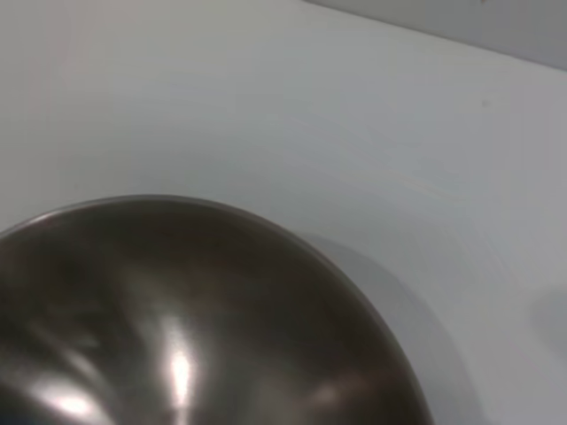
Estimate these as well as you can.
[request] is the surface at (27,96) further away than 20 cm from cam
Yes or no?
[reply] yes
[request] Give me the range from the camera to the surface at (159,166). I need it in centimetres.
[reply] Estimated at 34.1 cm.
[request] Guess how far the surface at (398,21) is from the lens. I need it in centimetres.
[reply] 39.6 cm or so.
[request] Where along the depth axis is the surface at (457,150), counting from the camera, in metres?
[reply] Depth: 0.337 m.
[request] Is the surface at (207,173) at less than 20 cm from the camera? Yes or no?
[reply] no
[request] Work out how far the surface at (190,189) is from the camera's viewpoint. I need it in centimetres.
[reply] I'd estimate 33.3 cm.
